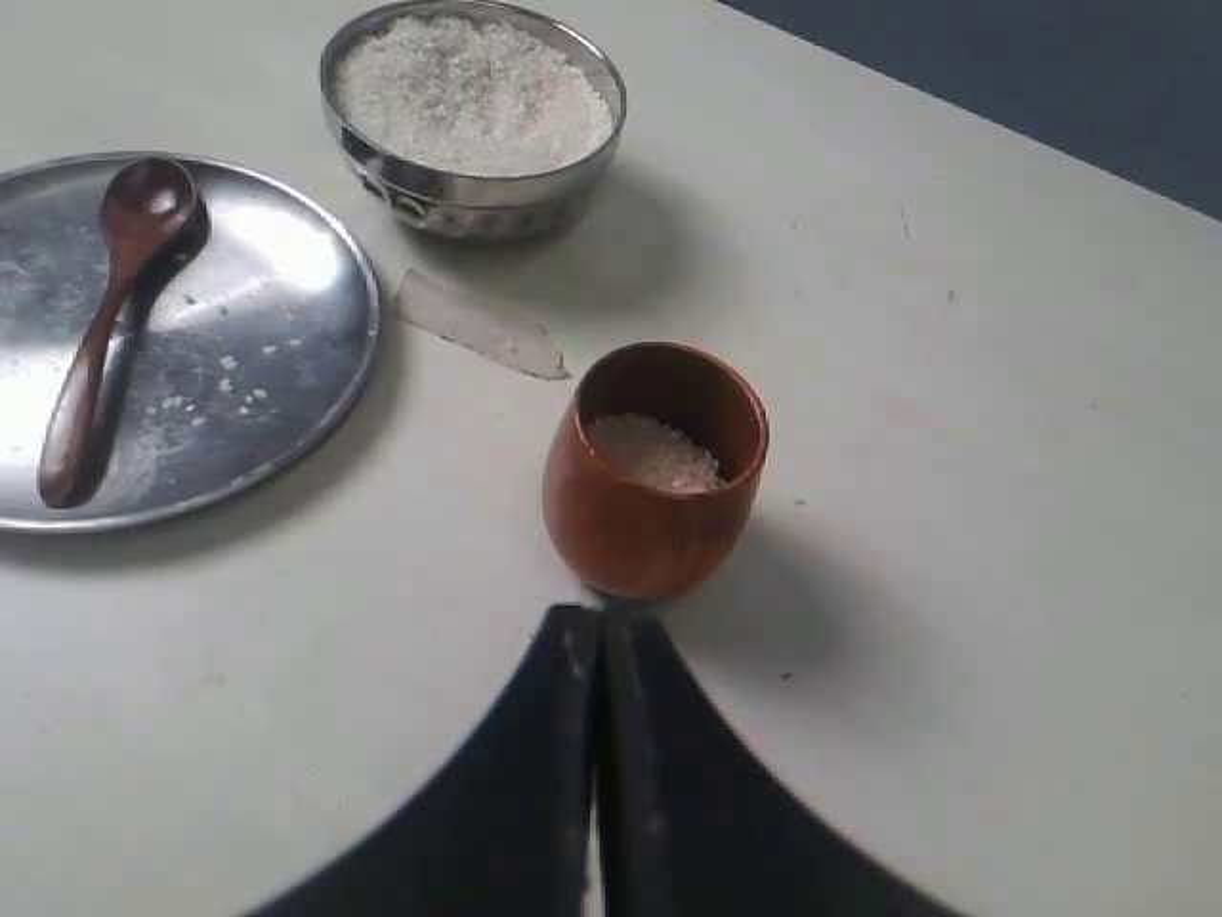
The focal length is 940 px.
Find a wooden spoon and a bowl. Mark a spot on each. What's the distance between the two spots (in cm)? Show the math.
Wooden spoon: pixel (149, 201), depth ~ 41.9 cm
Bowl: pixel (440, 201), depth ~ 39.8 cm
Offset in the image plane ~ 13.1 cm
Depth offset = 41.9 - 39.8 = 2.1 cm
Total distance = sqrt(offset in the image plane**2 + depth offset**2) = sqrt(13.1**2 + 2.1**2) = 13.3 cm
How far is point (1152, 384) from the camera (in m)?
0.469
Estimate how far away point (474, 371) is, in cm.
40.7
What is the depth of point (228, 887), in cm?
27.3
